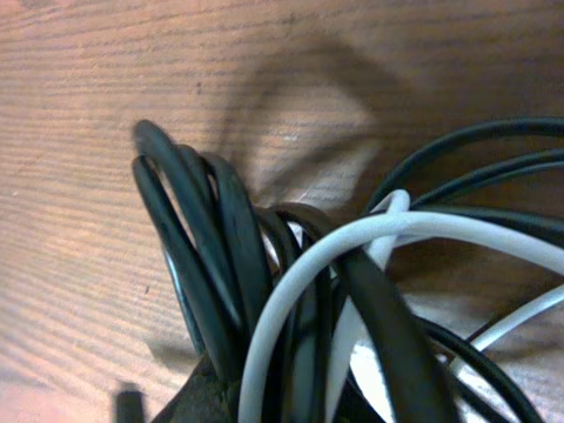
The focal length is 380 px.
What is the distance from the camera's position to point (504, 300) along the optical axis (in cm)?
10.7

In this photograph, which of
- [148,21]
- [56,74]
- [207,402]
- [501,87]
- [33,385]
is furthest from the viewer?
[33,385]

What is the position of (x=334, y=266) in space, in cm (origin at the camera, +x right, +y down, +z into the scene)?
(0.9, 0.9, 6.6)

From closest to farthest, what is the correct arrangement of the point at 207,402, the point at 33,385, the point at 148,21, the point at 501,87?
the point at 207,402 → the point at 501,87 → the point at 148,21 → the point at 33,385

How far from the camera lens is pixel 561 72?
96 mm

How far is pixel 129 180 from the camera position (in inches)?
5.91

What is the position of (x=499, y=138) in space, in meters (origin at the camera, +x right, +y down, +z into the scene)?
(0.056, -0.019, 0.102)

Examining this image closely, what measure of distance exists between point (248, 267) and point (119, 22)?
0.120m

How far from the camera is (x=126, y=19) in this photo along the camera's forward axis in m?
0.141

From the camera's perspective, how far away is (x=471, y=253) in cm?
10.8

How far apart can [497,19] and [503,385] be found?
3.72 inches

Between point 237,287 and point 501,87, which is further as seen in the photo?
point 501,87

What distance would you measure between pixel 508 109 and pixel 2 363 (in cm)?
26.2

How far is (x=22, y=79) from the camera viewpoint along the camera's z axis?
16.6 cm

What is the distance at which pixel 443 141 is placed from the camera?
0.342ft

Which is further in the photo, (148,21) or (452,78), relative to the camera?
(148,21)

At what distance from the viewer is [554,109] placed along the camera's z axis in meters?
0.097

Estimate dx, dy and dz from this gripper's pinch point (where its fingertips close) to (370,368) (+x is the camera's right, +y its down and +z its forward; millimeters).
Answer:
(34, 16, 29)

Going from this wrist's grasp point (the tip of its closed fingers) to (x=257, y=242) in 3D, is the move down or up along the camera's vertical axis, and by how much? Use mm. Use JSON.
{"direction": "up", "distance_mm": 28}

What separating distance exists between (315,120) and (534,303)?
0.078 meters

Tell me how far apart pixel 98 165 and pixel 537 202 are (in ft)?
0.504

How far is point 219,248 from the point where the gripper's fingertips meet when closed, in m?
0.032

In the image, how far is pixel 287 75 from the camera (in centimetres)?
12.1

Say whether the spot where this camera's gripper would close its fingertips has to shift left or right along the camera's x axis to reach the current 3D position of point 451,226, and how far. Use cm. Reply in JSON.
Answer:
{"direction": "right", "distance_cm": 3.7}

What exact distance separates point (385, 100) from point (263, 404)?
8.6 centimetres

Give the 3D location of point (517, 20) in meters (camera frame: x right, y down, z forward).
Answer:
(0.058, -0.047, 0.097)

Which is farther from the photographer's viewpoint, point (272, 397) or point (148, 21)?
point (148, 21)
